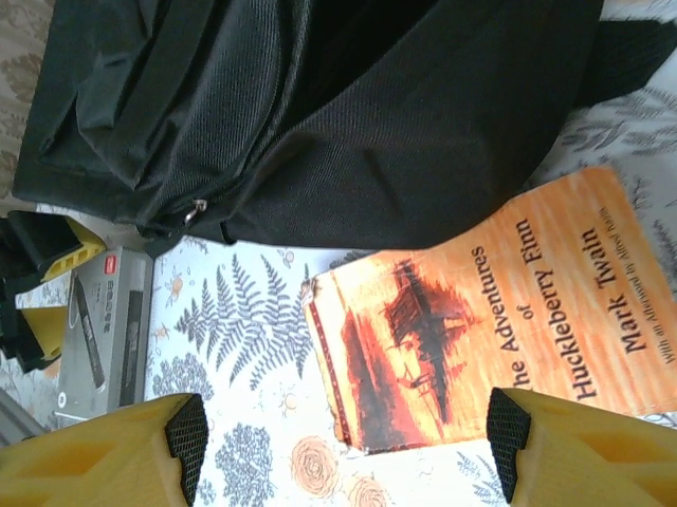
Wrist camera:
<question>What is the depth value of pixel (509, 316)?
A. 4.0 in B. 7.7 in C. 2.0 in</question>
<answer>B</answer>
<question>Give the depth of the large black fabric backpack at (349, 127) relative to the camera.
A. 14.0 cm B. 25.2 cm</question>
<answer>A</answer>
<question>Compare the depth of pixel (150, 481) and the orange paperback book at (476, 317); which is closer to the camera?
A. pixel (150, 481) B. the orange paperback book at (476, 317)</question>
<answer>A</answer>
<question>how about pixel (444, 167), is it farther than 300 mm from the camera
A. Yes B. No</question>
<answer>B</answer>
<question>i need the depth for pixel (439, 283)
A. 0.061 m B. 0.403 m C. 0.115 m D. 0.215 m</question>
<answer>D</answer>
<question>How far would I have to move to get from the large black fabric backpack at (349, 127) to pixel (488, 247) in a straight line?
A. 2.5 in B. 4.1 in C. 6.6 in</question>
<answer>B</answer>
